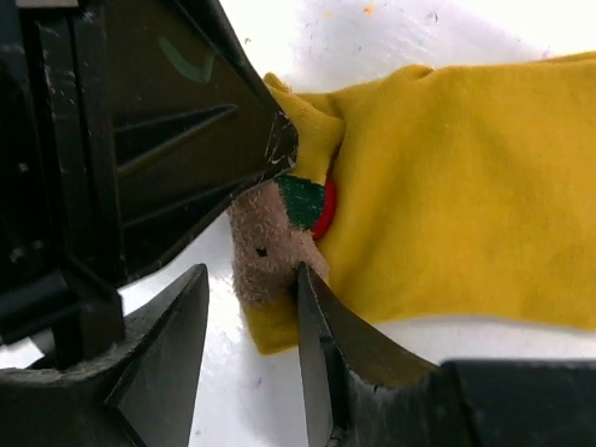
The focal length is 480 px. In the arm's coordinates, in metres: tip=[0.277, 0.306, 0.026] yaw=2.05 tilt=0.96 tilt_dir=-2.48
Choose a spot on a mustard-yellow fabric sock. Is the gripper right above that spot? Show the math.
Mustard-yellow fabric sock: pixel (489, 181)
Where the gripper would land: (250, 279)
Offset right in the image ≈ 0.071 m
Offset up in the image ≈ 0.030 m
Image right, in the arm's axes = (cos(yaw), sin(yaw)) = (cos(2.05), sin(2.05)) = (-0.461, 0.887)
Image up, in the arm's axes = (-sin(yaw), cos(yaw)) = (-0.887, -0.461)
Move = offset right · image right + offset up · image up = 0.071 · (-0.461, 0.887) + 0.030 · (-0.887, -0.461) = (-0.059, 0.049) m
Target = tip + move = (0.277, 0.306) + (-0.059, 0.049) = (0.218, 0.355) m
Length of the move = √((-0.059)² + 0.049²) = 0.077 m
Lined up (within 0.02 m)? 0.077 ≥ 0.02, so no
